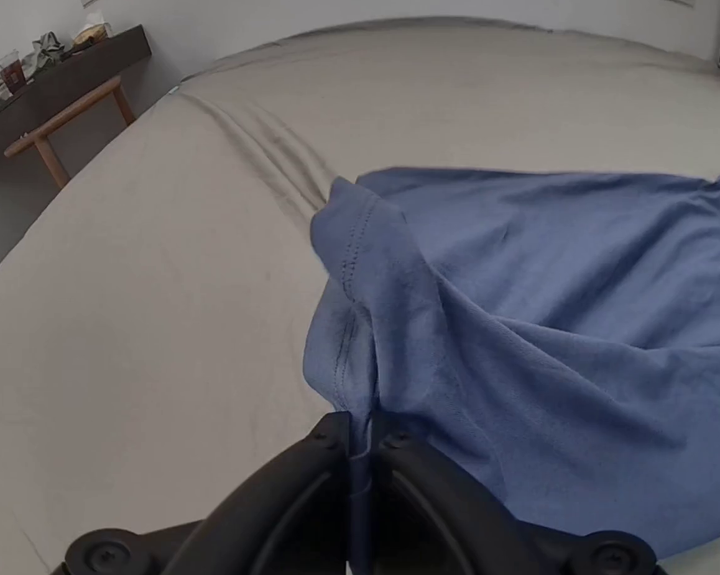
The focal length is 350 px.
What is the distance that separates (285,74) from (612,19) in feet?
3.742

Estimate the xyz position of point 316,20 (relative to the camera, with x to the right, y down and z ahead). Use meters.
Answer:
(-0.147, -0.894, 0.958)

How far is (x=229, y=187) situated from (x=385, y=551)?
0.405 metres

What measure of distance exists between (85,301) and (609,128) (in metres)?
0.698

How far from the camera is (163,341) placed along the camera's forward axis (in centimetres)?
26.4

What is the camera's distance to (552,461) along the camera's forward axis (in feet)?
0.472

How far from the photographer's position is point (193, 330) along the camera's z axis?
0.267 metres

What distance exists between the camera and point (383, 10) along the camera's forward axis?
0.916 metres

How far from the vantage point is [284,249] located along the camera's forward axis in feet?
1.017

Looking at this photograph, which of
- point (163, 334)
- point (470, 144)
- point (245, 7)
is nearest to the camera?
point (163, 334)

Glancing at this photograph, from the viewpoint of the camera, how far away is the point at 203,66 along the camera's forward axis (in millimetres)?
1098

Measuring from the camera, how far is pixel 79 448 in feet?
0.673

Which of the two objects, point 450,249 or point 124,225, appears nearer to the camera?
point 450,249

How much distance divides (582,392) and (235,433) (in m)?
0.202

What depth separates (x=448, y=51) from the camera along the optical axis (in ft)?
2.187

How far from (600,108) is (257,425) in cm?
61.3

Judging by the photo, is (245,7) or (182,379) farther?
(245,7)

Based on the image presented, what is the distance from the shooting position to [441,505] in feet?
0.216

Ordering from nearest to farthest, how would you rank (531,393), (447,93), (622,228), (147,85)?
1. (531,393)
2. (622,228)
3. (447,93)
4. (147,85)

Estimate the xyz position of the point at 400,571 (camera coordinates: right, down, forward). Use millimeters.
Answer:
(11, 77, 76)

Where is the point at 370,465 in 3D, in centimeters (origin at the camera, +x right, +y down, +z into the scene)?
(0.3, 4.9, 9.0)

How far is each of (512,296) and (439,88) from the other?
45.5cm

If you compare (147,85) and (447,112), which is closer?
(447,112)
